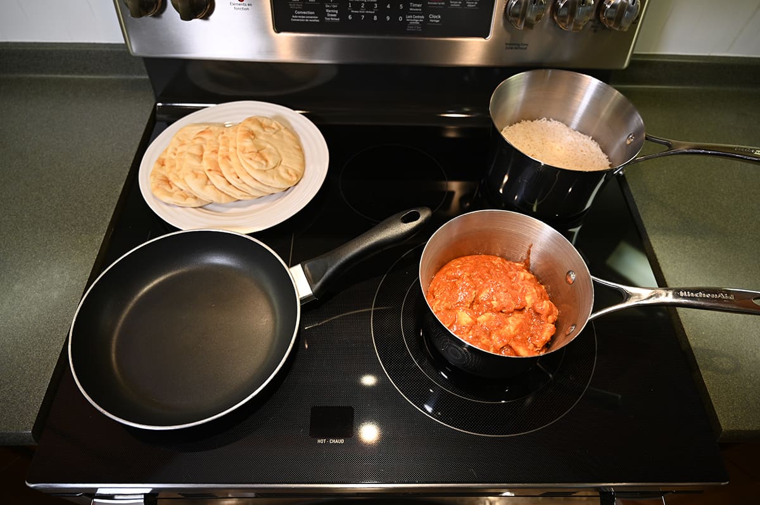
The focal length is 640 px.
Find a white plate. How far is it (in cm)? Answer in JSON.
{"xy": [251, 207], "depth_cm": 88.6}
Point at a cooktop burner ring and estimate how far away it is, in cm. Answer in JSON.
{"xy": [463, 387], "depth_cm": 75.8}
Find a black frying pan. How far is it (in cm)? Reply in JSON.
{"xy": [199, 323], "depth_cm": 80.9}
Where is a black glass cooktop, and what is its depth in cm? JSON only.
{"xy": [395, 373], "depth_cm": 76.4}
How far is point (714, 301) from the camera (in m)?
0.712
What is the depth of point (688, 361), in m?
0.789
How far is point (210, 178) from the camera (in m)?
0.873
